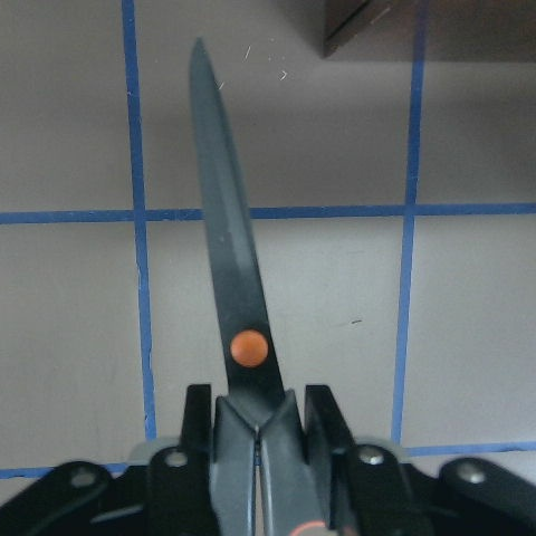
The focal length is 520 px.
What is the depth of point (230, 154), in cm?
14.5
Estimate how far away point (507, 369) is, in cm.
49.1
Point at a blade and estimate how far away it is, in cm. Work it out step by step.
Position in the image: (255, 388)
Edges: (191, 55), (262, 423)
Apparent size = √((262 - 191)² + (423 - 55)²) = 375 px
True size ≈ 10.8 cm
Distance = focal length × true size / apparent size = 520 × 10.8 / 375 = 15.0 cm
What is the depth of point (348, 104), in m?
0.440
